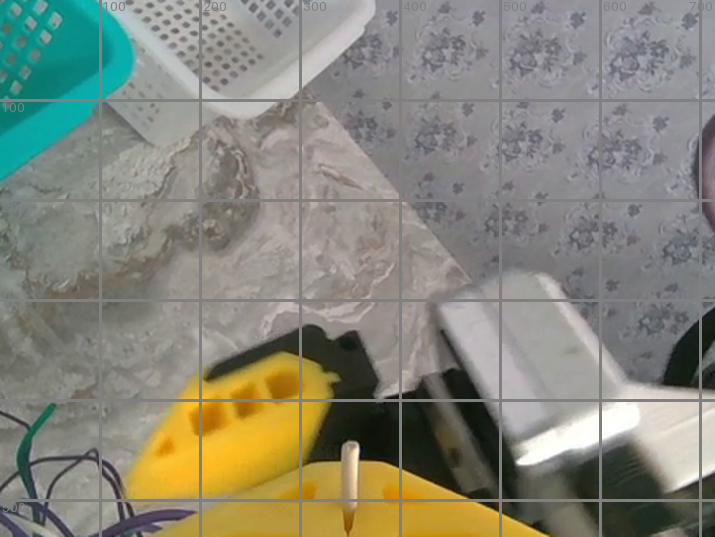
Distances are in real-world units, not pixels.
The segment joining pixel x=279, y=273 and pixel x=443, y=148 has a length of 0.263 metres.
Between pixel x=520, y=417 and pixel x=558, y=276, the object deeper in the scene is pixel x=558, y=276.
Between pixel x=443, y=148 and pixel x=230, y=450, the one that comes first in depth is pixel x=230, y=450.
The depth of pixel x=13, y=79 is 0.375 metres.
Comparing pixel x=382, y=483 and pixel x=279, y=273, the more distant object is pixel x=279, y=273.
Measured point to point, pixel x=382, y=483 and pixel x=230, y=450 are 0.109 metres apart.
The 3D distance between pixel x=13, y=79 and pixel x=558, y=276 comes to 0.534 metres.
